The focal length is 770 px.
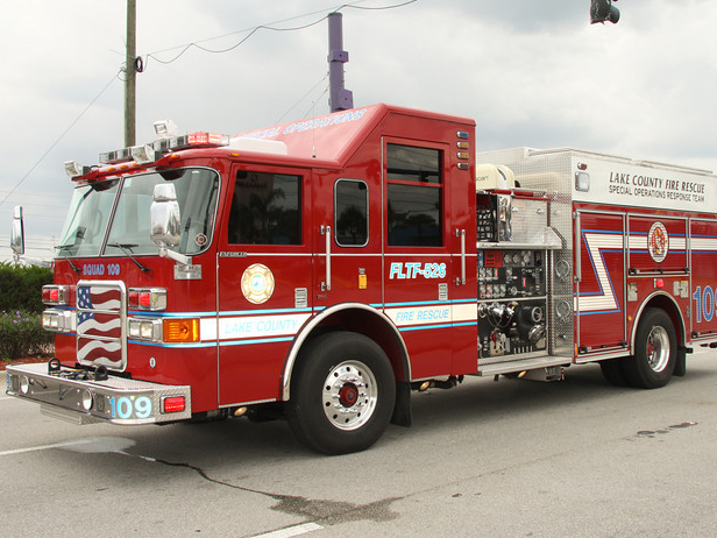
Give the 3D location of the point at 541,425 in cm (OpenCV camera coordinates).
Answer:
(189, 161, 796)

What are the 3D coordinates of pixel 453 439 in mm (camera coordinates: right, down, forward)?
(899, 1614, 7338)

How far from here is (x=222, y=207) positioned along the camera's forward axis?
5.93m

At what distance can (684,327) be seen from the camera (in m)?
10.6

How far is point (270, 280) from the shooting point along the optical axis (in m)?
6.18

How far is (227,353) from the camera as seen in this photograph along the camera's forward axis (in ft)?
19.5

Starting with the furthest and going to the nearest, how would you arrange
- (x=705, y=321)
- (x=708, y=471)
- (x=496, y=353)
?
(x=705, y=321), (x=496, y=353), (x=708, y=471)

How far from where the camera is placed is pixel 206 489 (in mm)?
5786

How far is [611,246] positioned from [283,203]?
4890mm

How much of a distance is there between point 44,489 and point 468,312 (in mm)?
4020

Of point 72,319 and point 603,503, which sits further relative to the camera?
point 72,319

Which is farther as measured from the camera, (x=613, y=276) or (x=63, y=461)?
(x=613, y=276)

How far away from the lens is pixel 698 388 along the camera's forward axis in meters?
10.3

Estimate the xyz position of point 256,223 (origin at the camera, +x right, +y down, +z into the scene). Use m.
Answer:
(-0.80, -0.36, 6.13)

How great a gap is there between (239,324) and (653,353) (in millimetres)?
6598

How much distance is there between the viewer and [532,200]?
8.84m

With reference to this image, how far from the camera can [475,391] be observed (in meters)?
10.1

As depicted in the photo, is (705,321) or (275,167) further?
(705,321)

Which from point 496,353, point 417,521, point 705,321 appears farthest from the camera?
point 705,321

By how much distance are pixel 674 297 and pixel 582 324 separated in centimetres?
225

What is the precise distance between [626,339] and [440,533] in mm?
5759

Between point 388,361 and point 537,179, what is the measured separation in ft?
11.8

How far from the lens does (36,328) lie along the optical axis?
1273 centimetres
